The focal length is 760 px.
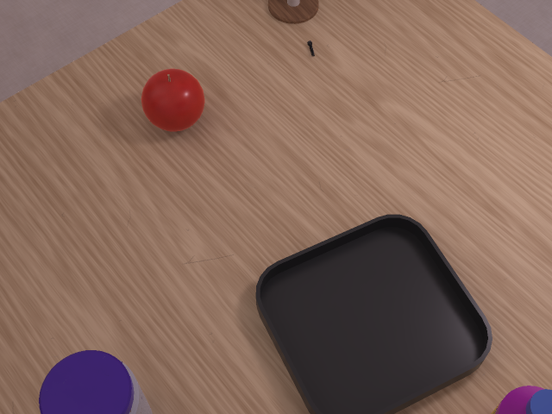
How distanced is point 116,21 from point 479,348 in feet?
4.921

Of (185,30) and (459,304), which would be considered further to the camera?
(185,30)

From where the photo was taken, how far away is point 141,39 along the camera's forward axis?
3.192ft

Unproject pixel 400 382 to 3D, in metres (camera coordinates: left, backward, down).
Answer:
(-0.121, -0.732, 0.170)

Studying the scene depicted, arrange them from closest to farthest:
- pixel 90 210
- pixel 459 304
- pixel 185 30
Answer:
1. pixel 459 304
2. pixel 90 210
3. pixel 185 30

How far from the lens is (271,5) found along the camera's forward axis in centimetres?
99.2

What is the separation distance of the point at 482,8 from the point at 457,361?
49.9 cm

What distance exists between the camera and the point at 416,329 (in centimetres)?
76.1

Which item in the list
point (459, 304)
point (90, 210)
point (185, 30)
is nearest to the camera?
point (459, 304)

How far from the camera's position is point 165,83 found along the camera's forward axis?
0.848 meters

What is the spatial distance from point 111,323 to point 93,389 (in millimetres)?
154

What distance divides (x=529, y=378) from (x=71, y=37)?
154.8 centimetres

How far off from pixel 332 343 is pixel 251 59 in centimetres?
38.9

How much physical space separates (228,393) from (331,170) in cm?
28.2

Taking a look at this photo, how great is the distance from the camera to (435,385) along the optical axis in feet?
2.329

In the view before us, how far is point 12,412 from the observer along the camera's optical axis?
723 mm

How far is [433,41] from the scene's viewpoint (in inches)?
38.13

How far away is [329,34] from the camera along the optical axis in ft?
3.203

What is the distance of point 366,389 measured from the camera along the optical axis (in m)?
0.729

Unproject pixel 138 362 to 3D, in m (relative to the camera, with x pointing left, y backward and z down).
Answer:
(0.135, -0.748, 0.153)

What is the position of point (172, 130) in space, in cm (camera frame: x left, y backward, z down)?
(12.0, -87.3, -8.8)
